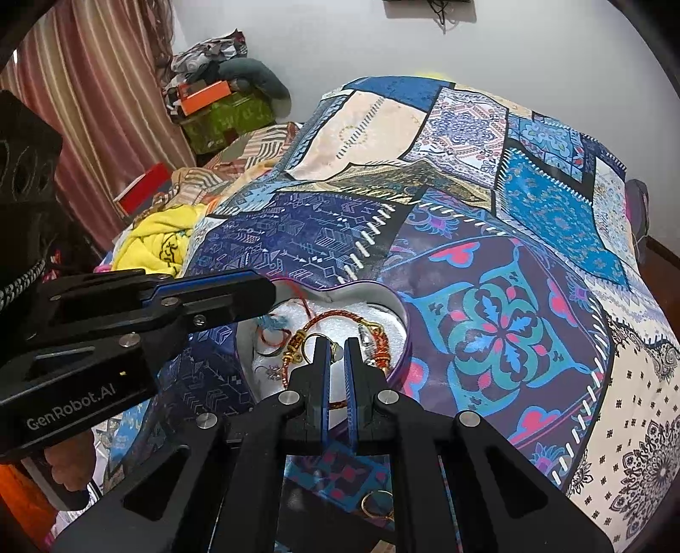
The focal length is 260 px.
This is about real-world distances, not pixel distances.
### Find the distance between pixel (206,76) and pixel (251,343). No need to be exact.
about 1572 millimeters

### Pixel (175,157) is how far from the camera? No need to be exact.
about 1392 millimeters

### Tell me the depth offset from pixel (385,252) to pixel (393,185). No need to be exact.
about 61 millimeters

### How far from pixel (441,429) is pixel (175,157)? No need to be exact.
about 1922 millimeters

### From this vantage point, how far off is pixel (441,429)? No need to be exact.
about 65 millimeters

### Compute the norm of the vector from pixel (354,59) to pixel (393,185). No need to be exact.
about 1276 millimeters

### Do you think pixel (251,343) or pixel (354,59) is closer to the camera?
pixel (251,343)

